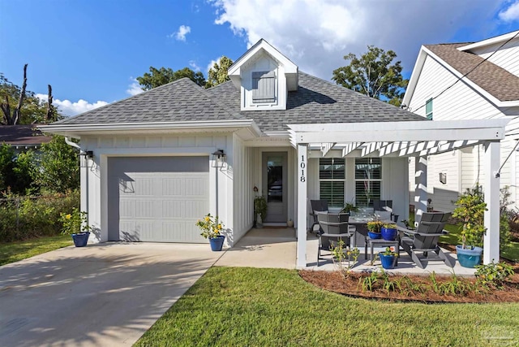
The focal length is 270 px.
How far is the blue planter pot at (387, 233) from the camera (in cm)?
537.1
